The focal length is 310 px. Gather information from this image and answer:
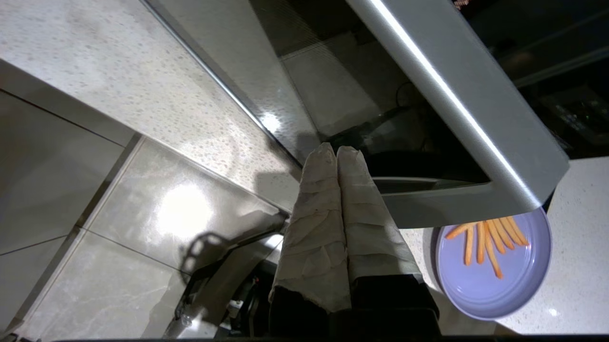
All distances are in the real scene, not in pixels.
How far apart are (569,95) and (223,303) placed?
0.98 meters

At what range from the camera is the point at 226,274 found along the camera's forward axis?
0.97 metres

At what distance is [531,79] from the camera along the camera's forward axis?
0.687 ft

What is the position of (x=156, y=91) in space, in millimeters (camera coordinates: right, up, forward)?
(-171, 98, 364)

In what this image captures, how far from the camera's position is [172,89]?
0.37 meters

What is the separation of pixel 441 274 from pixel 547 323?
0.774 feet

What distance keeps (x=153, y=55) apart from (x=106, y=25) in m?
0.06

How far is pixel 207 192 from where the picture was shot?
1220 millimetres

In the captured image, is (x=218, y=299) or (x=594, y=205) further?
(x=218, y=299)

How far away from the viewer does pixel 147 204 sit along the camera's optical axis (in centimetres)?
116.9

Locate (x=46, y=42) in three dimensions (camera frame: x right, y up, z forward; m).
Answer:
(-0.280, 0.145, 0.340)

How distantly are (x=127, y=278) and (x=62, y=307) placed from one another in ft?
0.74

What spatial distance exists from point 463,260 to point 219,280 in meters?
0.74

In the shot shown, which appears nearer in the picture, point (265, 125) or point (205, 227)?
point (265, 125)

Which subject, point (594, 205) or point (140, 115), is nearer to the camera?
point (140, 115)

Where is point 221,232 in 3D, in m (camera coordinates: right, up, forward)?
(-0.322, -0.225, 1.224)

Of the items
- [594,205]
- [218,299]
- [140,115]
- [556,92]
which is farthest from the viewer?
[218,299]

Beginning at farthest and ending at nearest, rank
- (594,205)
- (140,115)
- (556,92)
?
(594,205), (140,115), (556,92)

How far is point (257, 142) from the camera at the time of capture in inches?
15.35

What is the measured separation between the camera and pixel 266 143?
393mm

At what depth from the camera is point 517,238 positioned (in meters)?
0.48

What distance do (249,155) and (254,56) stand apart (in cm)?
12.6

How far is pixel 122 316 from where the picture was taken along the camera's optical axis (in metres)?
1.14
